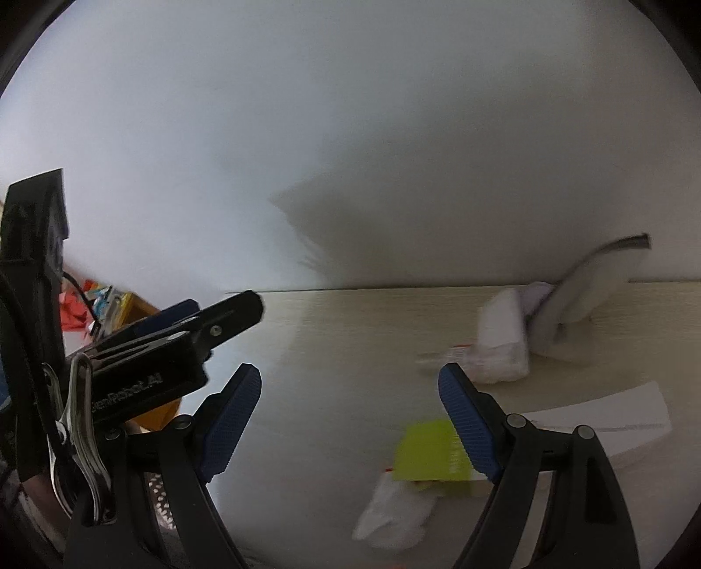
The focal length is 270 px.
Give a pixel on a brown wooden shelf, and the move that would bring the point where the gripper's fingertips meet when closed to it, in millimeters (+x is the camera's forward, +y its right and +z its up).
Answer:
(131,306), offset (754, -956, -20)

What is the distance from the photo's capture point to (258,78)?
0.453 feet

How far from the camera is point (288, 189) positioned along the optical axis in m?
0.24

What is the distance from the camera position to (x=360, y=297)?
33.4cm

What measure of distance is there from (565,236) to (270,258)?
13.74 inches

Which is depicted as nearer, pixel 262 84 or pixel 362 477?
pixel 262 84

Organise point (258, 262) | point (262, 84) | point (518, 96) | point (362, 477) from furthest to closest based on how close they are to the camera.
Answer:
point (258, 262) → point (362, 477) → point (262, 84) → point (518, 96)

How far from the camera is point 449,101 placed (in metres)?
0.14

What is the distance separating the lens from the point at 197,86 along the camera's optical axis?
14.2 cm

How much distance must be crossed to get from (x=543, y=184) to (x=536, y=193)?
0.01m

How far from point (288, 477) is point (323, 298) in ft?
0.76

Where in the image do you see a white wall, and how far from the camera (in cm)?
[350,174], 21.0 cm

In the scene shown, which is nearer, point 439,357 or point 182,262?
point 439,357

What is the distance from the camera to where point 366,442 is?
0.785 feet

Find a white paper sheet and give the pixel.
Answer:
[614,420]

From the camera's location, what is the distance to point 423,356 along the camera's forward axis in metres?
0.26

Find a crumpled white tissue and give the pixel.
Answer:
[391, 514]

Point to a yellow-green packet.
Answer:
(427, 451)

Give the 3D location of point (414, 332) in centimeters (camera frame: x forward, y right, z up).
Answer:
(27.9, 6.5, -4.1)

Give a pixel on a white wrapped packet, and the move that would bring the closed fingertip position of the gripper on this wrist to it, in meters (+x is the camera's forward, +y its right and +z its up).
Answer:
[500, 345], offset (0.067, 0.120, -0.006)

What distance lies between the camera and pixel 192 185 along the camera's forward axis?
0.25m

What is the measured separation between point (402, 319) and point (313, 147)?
19.6 centimetres

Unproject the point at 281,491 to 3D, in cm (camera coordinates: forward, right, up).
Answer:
(24.2, -8.1, -22.7)
